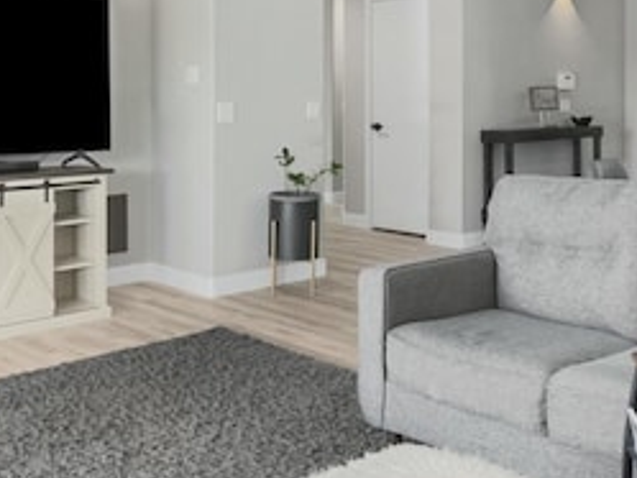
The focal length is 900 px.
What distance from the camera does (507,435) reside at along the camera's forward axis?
2.77 metres

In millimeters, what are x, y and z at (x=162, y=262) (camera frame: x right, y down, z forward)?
(-992, 133, 5740)

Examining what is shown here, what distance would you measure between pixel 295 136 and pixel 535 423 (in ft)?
11.1

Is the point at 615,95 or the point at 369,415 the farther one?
the point at 615,95

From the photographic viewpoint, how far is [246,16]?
532cm

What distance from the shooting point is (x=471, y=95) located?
7014 millimetres

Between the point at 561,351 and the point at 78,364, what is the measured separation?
7.28 feet

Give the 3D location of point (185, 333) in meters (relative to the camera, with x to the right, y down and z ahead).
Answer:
(-0.67, 0.46, 4.61)

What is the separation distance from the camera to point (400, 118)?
7.54 m

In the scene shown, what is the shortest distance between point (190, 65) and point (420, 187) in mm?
2705

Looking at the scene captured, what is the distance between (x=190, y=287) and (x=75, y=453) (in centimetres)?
247

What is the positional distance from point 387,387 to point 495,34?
15.4ft

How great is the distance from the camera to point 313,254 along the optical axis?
18.0 feet

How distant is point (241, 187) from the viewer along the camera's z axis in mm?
5465

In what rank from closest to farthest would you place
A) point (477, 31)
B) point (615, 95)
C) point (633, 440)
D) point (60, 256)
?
point (633, 440), point (60, 256), point (477, 31), point (615, 95)

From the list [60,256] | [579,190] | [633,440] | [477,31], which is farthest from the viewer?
[477,31]

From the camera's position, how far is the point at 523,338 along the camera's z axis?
289cm

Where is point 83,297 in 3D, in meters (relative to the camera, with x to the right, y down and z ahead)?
(-1.29, 0.31, 4.97)

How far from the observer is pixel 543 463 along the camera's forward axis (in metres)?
2.69

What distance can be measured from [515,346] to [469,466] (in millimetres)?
1026

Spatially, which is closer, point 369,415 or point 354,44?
point 369,415

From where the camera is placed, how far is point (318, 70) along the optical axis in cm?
576
